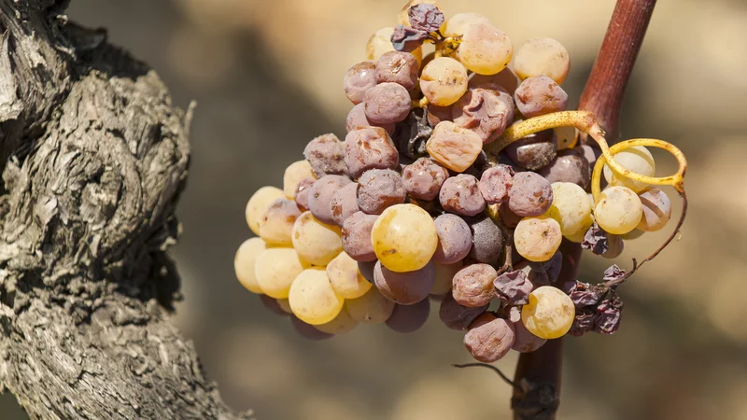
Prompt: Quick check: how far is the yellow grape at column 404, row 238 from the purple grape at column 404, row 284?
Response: 1.6 cm

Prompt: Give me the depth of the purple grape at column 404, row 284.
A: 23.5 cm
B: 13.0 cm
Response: A

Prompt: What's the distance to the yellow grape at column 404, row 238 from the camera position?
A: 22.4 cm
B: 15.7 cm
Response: A

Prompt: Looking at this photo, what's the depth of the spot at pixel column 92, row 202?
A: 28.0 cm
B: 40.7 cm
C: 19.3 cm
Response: A

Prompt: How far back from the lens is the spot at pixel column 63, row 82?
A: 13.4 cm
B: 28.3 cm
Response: B

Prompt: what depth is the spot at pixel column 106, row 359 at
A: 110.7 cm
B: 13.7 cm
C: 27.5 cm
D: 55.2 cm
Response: C

